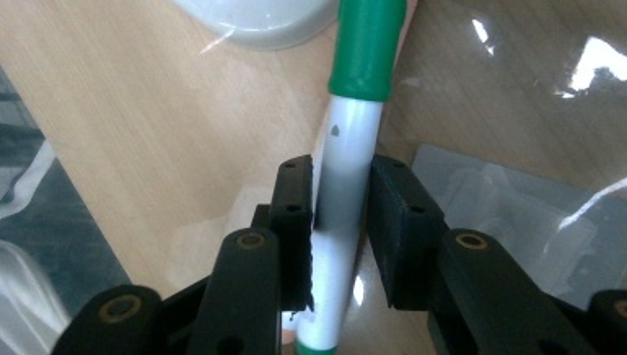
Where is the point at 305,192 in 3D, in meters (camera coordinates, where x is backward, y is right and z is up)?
(-0.086, -0.002, -0.004)

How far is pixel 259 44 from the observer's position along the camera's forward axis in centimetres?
13.1

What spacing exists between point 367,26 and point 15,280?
0.226 m

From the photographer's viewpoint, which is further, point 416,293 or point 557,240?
point 557,240

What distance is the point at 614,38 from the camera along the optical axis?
0.106 metres

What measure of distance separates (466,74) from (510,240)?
5.8 centimetres

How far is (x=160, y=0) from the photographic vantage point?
0.459ft

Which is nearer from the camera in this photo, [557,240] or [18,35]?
[557,240]

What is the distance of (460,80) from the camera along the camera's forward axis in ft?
0.387

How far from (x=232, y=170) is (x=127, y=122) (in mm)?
54

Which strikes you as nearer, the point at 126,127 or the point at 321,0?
the point at 321,0

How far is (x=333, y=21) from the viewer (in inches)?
4.89

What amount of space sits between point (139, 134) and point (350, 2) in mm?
112

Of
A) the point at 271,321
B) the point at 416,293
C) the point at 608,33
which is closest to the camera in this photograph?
the point at 271,321

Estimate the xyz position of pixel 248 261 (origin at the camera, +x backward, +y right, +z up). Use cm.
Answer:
(-6.6, -1.2, -1.6)

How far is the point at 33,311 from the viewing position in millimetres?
190

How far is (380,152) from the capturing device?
0.128m

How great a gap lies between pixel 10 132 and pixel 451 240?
0.687 ft

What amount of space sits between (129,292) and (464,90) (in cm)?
11.2

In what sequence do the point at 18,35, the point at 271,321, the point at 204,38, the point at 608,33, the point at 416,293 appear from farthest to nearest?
the point at 18,35, the point at 204,38, the point at 608,33, the point at 416,293, the point at 271,321

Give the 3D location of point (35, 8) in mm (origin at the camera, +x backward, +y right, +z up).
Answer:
(-157, -128, 78)

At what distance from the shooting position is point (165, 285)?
0.162 m

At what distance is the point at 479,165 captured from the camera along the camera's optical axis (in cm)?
12.0
